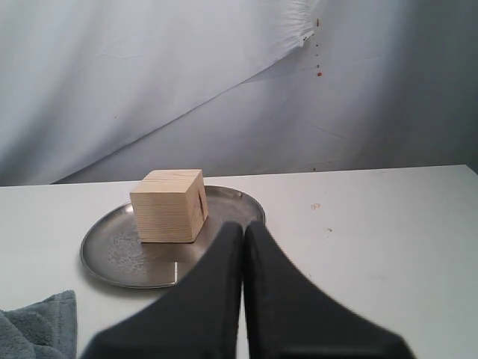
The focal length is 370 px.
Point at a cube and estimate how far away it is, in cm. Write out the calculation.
Location: (168, 206)
Edge pixels: (168, 169), (170, 243)
Size in pixels = sqrt((170 - 168)^2 + (243 - 169)^2) = 74 px
True size ≈ 10.8 cm
Distance from the camera = focal length * true size / size in pixels = 370 * 10.8 / 74 = 54.0 cm
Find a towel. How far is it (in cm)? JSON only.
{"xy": [37, 328], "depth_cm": 32.8}
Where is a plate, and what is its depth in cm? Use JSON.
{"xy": [116, 251], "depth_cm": 50.7}
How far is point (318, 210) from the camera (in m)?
0.563
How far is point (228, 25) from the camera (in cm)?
82.4
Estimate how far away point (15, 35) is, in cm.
87.0
